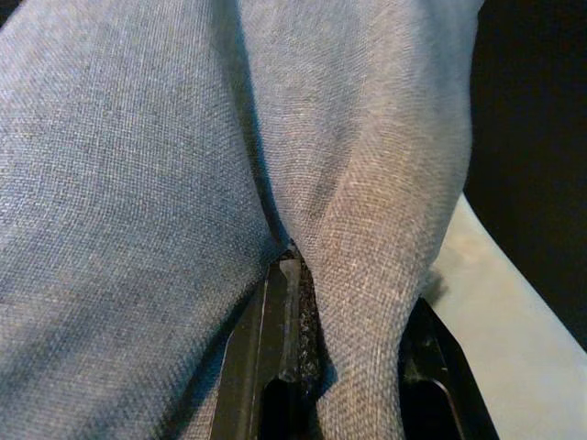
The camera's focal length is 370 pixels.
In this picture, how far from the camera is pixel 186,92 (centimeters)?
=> ~10.0 cm.
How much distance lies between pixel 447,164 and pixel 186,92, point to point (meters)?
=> ~0.069 m.
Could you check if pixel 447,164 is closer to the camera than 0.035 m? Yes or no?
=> No.
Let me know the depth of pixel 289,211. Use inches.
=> ~3.6 in.
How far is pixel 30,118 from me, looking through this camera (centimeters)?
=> ~9.0 cm.
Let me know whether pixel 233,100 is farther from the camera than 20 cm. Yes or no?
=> No.
